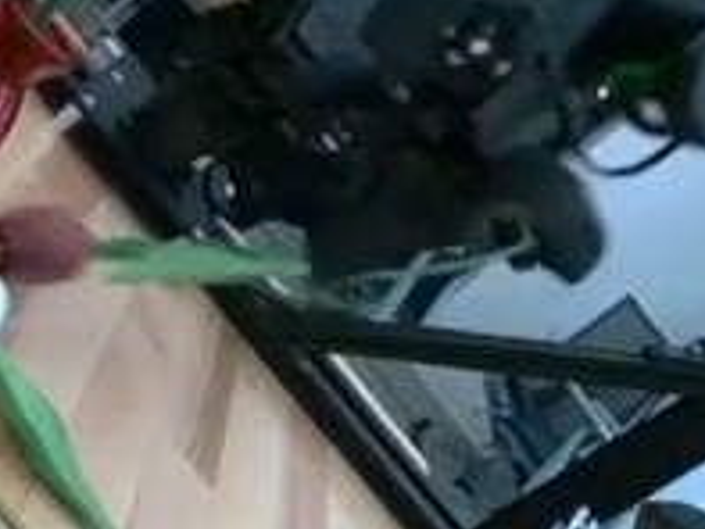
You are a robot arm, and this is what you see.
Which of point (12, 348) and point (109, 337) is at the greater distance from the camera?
Point (109, 337).
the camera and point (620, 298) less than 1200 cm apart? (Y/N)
Y.
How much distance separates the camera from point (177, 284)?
About 72.1 cm.
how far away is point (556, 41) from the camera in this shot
About 52.1 cm.
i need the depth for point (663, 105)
About 51.9 cm.
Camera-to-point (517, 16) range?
About 51.5 cm.
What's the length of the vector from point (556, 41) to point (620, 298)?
About 494.2 cm.
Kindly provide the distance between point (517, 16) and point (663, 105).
About 7.2 cm.
